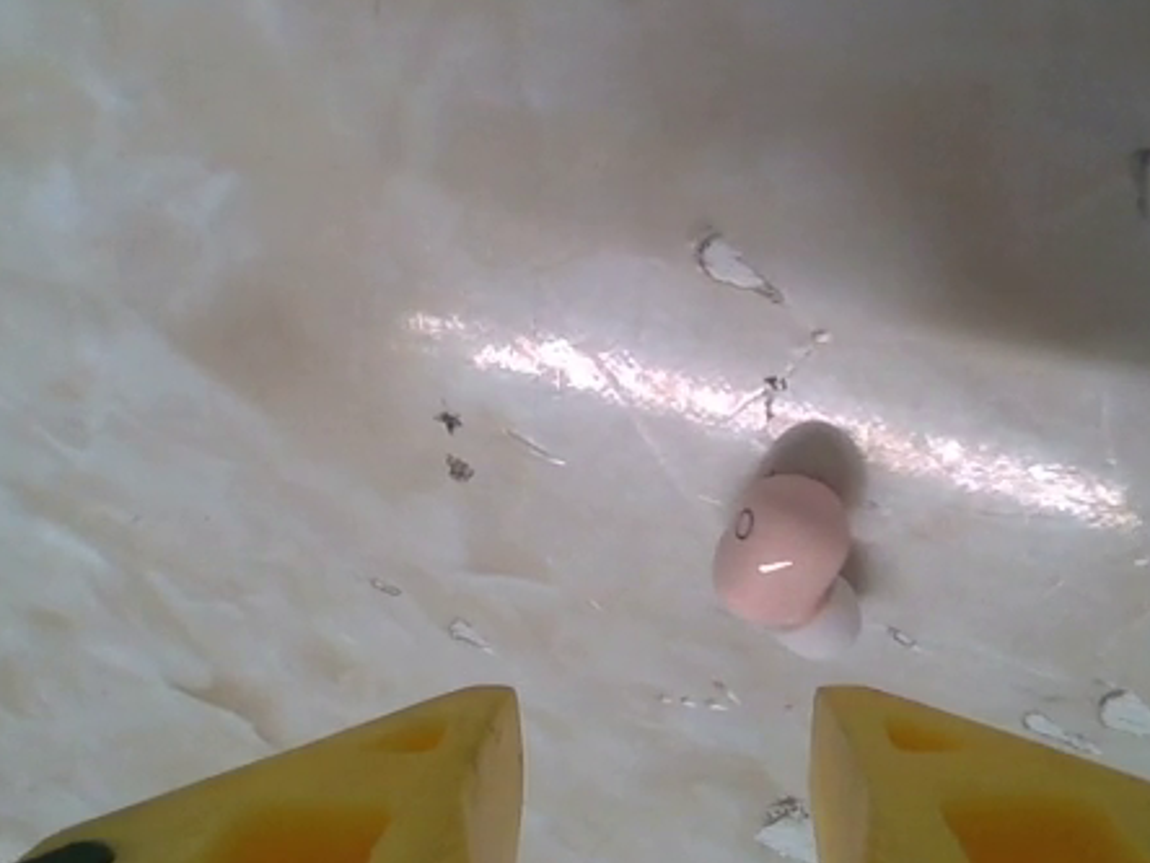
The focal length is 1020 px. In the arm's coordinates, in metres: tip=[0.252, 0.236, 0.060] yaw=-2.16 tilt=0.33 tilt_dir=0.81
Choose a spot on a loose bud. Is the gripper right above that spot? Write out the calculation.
Loose bud: pixel (783, 553)
Spot straight below the gripper: (769, 508)
Gap right in the image: about 0.003 m
Gap up in the image: about -0.004 m
Image right, in the arm's axes = (cos(yaw), sin(yaw)) = (cos(-2.16), sin(-2.16)) = (-0.556, -0.831)
Image up, in the arm's axes = (-sin(yaw), cos(yaw)) = (0.831, -0.556)
Move = gap right * image right + gap up * image up = 0.003 * (-0.556, -0.831) + (-0.004) * (0.831, -0.556) = (-0.005, 0.000) m
Goal = tip + move = (0.252, 0.236) + (-0.005, 0.000) = (0.247, 0.236) m
Length of the move = sqrt((-0.005)^2 + 0.000^2) = 0.005 m
Lined up (within 0.02 m)? 0.005 < 0.02, so yes
